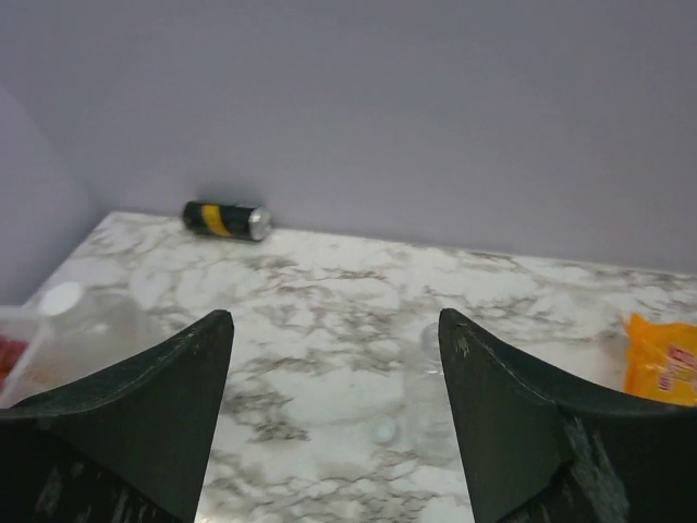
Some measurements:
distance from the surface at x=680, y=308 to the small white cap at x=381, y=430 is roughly 41.1 cm
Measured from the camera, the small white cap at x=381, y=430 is 48.7 cm away.
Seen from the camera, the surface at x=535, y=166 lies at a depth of 52.3 cm.
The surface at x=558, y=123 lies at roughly 47.4 cm from the camera.
